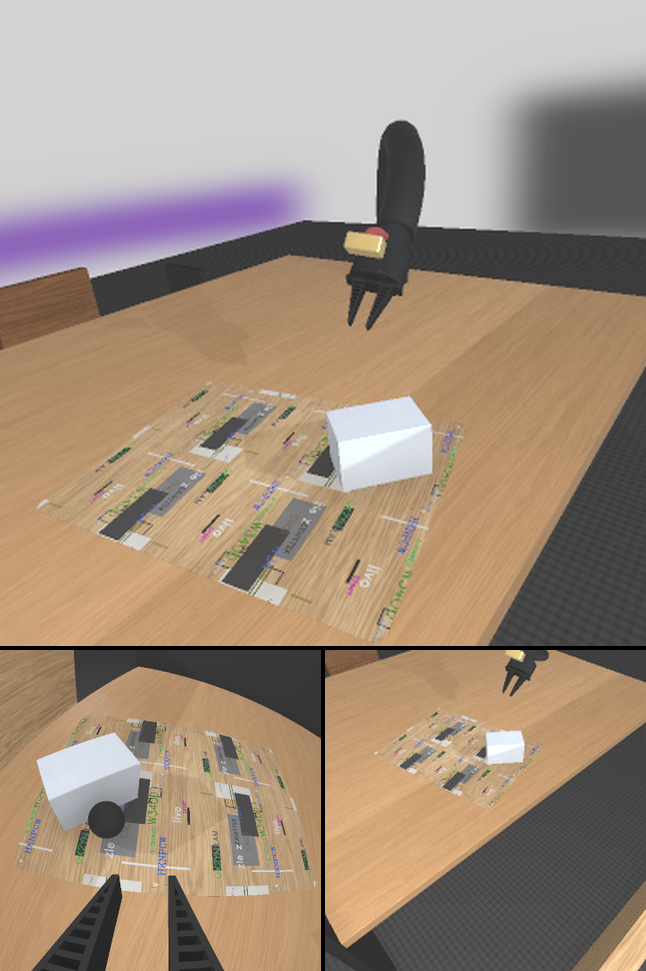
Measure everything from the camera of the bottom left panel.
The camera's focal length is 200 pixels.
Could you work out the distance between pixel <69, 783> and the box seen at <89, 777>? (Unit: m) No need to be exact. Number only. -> 0.02
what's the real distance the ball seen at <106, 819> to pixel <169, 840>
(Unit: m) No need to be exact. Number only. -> 0.08
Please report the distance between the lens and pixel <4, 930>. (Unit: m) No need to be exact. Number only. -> 0.14
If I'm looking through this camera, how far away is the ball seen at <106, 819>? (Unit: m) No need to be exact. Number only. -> 0.20
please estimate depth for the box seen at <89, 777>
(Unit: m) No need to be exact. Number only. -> 0.19
